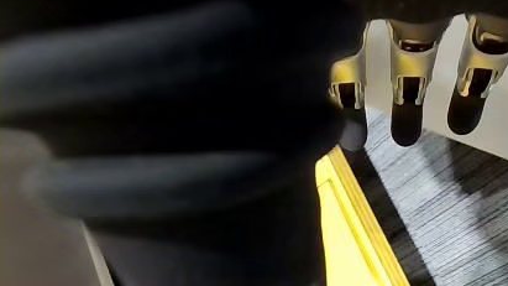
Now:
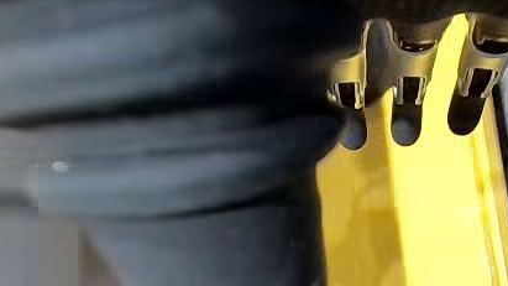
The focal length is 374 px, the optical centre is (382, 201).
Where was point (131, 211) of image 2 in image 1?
on the gripper
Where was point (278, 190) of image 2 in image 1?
on the gripper
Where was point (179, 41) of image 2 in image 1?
on the gripper
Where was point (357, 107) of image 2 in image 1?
on the gripper
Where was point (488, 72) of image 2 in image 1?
on the gripper
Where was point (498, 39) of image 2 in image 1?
on the gripper
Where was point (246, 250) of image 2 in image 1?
on the gripper
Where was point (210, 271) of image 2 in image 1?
on the gripper
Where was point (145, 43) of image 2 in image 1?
on the gripper
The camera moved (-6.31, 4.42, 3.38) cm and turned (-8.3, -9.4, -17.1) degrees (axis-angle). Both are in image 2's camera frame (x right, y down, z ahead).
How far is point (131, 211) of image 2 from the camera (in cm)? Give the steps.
In image 1: it moves with the camera, so can't triangulate
Estimated depth ≈ 5.0 cm
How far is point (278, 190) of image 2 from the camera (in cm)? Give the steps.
In image 1: it moves with the camera, so can't triangulate
Estimated depth ≈ 5.6 cm
